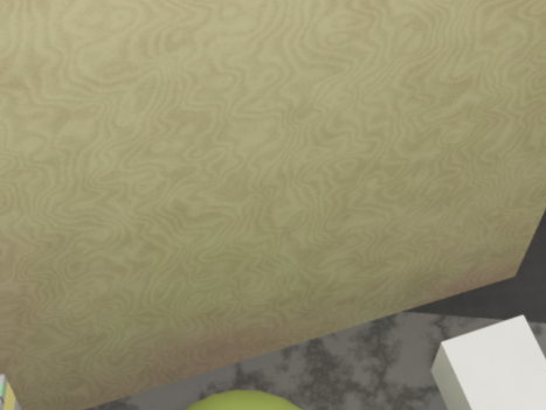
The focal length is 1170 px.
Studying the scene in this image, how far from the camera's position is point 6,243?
393 millimetres

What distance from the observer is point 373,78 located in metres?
0.381

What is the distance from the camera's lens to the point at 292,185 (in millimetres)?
424

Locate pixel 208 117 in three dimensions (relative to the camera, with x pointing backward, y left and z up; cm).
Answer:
(-36.8, 2.0, 2.8)

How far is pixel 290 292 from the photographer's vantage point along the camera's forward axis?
0.506 metres

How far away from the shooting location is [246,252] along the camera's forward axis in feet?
1.506

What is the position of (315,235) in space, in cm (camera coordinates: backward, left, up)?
(-46.6, -1.7, -1.2)

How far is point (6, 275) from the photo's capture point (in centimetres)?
41.1

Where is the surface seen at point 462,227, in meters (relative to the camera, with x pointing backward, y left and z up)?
(-0.507, -0.082, -0.010)

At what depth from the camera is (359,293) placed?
533 mm

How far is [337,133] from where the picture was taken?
403 millimetres

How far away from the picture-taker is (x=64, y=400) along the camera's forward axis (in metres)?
0.525
